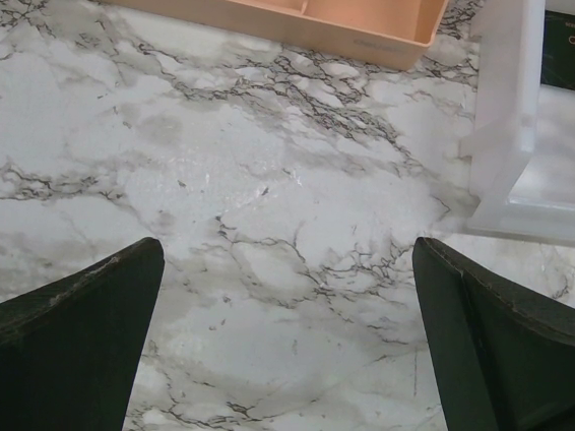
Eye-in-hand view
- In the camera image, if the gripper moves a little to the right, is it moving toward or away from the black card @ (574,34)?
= toward
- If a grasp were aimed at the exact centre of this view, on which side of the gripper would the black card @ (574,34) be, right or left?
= right
